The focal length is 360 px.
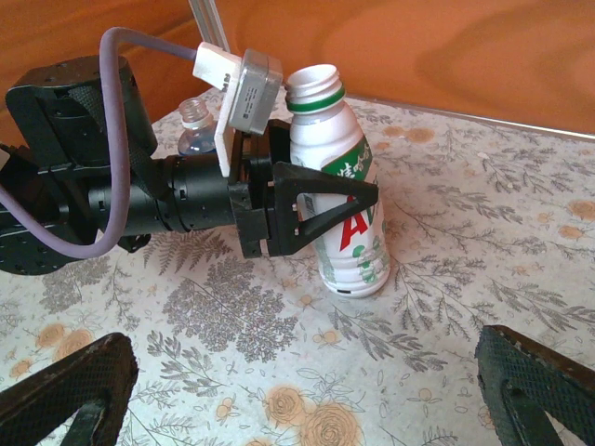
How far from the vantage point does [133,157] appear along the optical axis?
0.220 m

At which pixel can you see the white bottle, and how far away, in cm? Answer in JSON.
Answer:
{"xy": [335, 130], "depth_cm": 23.4}

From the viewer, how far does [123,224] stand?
17.9cm

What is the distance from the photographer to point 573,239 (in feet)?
1.110

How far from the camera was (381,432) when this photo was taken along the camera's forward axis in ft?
0.849

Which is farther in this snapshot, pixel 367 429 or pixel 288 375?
pixel 288 375

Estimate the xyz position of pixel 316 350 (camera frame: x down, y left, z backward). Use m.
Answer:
(0.108, -0.015, -0.314)

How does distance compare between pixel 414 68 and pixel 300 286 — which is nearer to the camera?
pixel 300 286

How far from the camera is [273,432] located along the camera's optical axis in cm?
27.4

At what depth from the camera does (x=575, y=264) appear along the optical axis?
31.9 cm

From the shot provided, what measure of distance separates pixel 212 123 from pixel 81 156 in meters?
0.166

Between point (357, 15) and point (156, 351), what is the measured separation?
0.568 metres

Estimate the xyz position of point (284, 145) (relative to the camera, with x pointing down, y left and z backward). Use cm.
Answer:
(-6.6, 1.2, -29.5)

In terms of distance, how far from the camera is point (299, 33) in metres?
0.682

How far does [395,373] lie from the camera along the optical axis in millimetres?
286

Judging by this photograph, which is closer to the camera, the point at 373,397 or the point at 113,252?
the point at 373,397

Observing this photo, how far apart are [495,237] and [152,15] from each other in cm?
76.3

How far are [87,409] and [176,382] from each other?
263 mm
